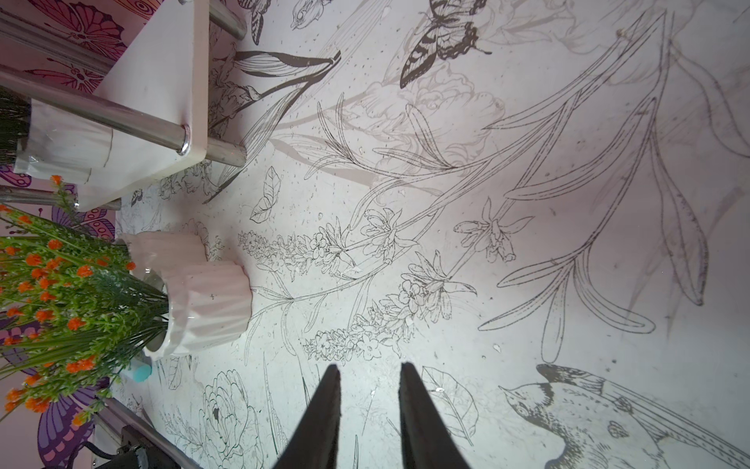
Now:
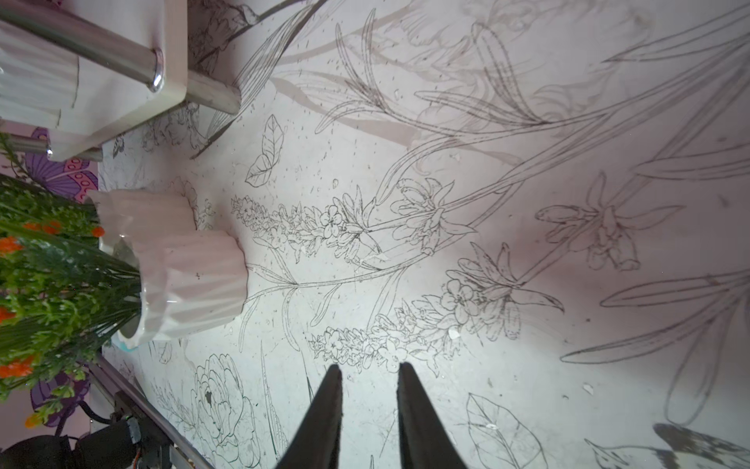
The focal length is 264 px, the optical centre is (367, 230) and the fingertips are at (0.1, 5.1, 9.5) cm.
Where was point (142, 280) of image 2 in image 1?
[170, 299]
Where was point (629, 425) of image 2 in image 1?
[523, 369]
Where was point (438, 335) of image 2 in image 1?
[399, 324]
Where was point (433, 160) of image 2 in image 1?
[387, 195]
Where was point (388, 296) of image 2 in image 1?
[362, 299]
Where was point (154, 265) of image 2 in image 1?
[178, 288]
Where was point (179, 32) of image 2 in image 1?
[202, 111]
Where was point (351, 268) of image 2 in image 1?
[334, 280]
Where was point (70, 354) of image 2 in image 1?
[112, 362]
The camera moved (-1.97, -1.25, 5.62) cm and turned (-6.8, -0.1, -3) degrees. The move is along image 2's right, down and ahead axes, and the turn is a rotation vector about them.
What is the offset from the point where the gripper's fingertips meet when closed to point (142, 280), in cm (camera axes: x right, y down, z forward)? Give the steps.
Match in image 1: (170, 299)
Lens distortion: small
Corrected for the turn = (170, 299) rotated by (6.8, 0.1, 3) degrees = (172, 256)
Disparity in x = 172 - 142 = 30 px
Pixels from centre = 172 - 367 = -195 px
Depth = (focal length × move right - pixels from centre × move ahead) / disparity = (264 × (-1.97) - (-195) × 5.62) / 30 = (-520.08 - (-1095.9)) / 30 = 575.82 / 30 = 19.2 cm
Right of the camera ≈ -16.4 cm
Down from the camera ≈ 3.4 cm
From the fingertips = (right, down, depth) - fingertips = (-16.4, 3.4, 19.2) - (0.1, 5.1, 9.5) = (-16.5, -1.7, 9.7) cm
Between the fingers? no
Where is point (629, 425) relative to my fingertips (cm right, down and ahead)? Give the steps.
Match in image 1: (523, 369)
Lens distortion: small
Corrected for the turn = (523, 369) rotated by (6.8, 0.1, 3) degrees = (509, 339)
Disparity in x = 509 - 629 = -120 px
Pixels from centre = 509 - 367 = 142 px
Depth = (focal length × move right - pixels from centre × move ahead) / disparity = (264 × (-1.97) - 142 × 5.62) / (-120) = (-520.08 - 798.04) / (-120) = -1318.12 / (-120) = 11.0 cm
Right of the camera ≈ 10.9 cm
Down from the camera ≈ 7.6 cm
From the fingertips = (right, down, depth) - fingertips = (10.9, 7.6, 11.0) - (0.1, 5.1, 9.5) = (10.8, 2.5, 1.5) cm
Between the fingers? no
